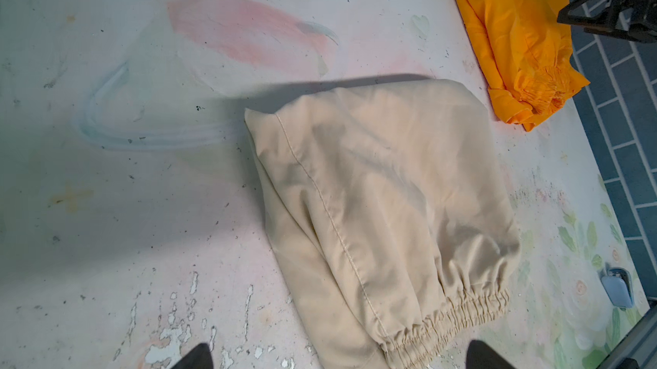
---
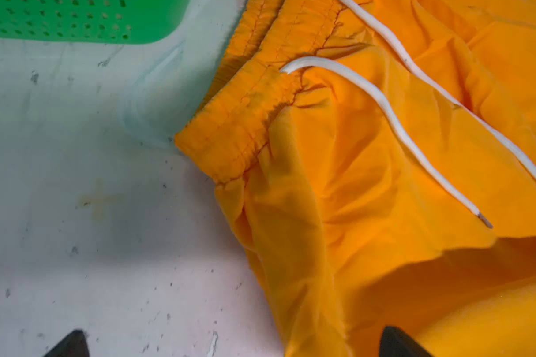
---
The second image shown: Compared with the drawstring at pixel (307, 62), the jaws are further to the left in the image.
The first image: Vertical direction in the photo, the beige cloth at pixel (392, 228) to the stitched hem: down.
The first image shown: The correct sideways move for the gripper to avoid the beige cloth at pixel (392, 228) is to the left.
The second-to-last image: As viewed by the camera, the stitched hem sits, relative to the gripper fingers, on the right.
